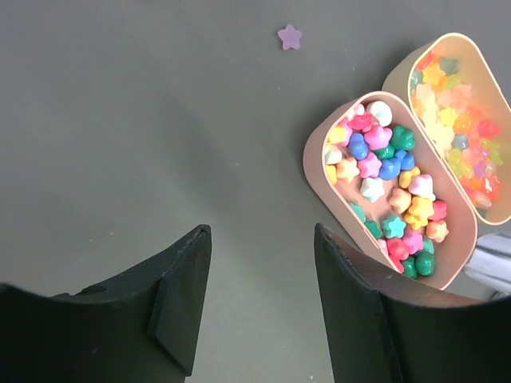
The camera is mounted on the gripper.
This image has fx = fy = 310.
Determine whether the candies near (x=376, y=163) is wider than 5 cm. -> no
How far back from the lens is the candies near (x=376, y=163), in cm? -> 28.6 cm
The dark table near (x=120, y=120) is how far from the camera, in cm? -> 23.2 cm
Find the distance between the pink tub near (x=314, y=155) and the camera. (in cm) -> 25.2 cm
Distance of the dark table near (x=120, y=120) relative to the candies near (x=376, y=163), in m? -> 0.219 m
